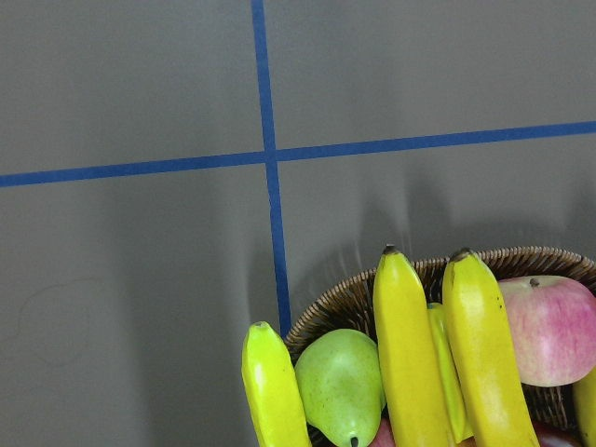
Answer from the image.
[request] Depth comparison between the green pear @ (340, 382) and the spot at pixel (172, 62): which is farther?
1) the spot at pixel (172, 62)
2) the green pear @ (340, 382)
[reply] 1
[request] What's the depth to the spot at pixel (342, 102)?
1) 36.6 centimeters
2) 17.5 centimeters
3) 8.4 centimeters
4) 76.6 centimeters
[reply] 1
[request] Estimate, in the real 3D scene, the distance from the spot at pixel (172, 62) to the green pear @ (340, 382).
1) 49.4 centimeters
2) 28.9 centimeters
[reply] 2
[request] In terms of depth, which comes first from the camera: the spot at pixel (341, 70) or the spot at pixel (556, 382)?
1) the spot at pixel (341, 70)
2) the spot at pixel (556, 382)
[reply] 2
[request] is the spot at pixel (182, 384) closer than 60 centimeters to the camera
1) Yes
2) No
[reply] 1
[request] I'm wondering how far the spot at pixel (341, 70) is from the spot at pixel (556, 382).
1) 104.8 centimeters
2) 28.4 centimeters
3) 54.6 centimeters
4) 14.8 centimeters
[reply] 2
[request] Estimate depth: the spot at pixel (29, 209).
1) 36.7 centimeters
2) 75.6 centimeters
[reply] 1
